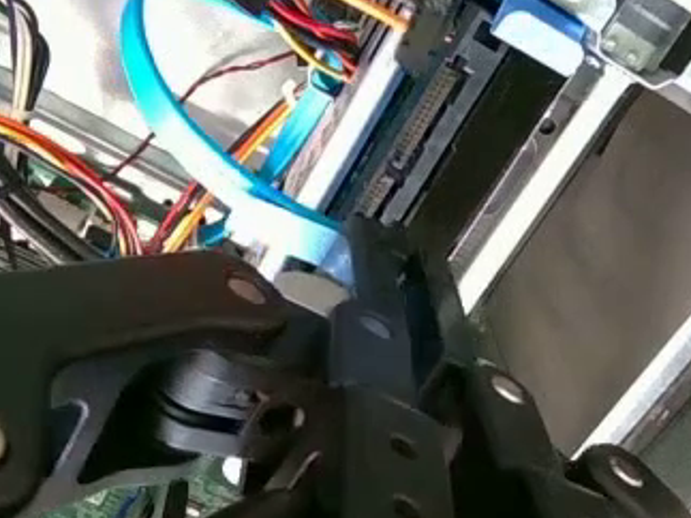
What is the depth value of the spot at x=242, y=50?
31.6 centimeters
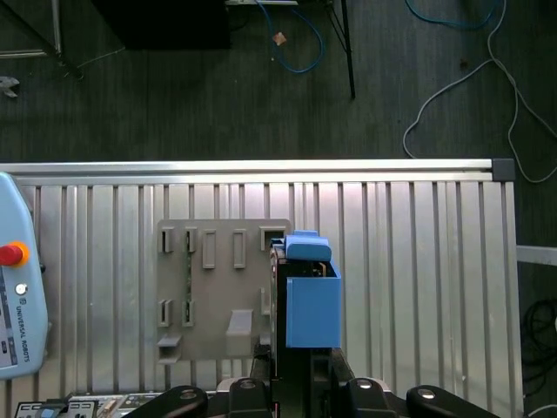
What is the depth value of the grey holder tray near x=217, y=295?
53.2 centimeters
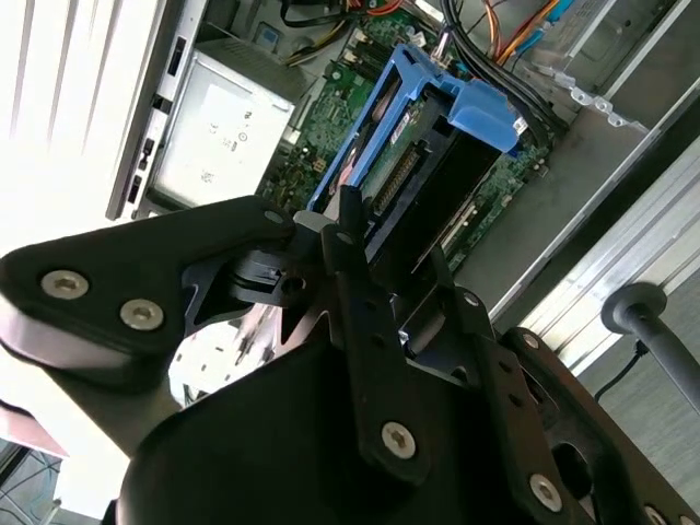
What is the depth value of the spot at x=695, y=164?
47.9 centimeters
